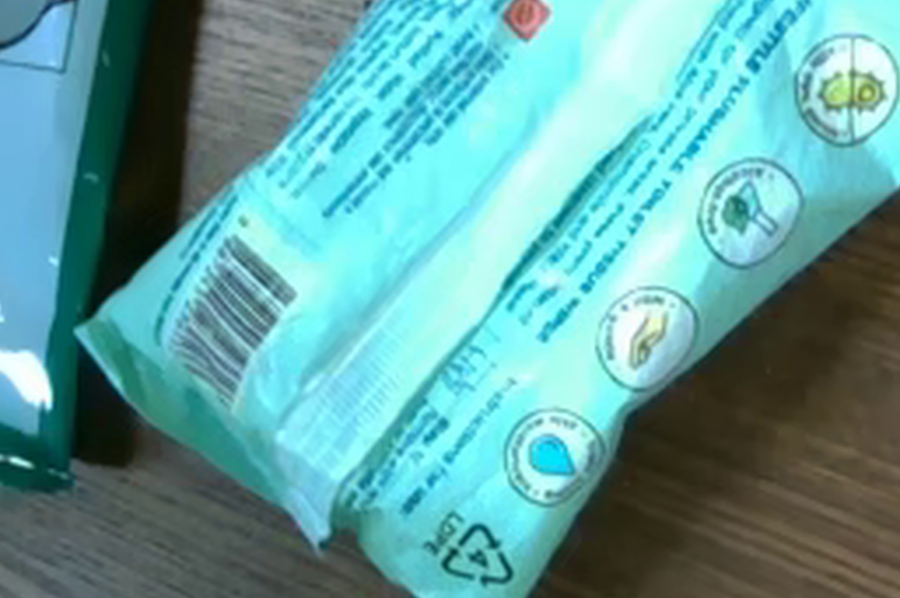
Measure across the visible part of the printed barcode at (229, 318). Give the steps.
Real span ≈ 1.9 cm
Edge pixels: (196, 372), (264, 262)
Apparent span = √((264 − 196)² + (372 − 262)²) = 129 px
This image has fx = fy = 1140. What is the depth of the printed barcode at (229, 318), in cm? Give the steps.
Distance = focal length × real span / apparent span = 1140 × 1.9 / 129 = 16.8 cm
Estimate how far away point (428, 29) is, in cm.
15.0
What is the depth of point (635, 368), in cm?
13.9
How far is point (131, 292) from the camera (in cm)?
17.0
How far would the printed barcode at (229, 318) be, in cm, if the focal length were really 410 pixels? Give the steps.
Distance = focal length × real span / apparent span = 410 × 1.9 / 129 = 6.0 cm
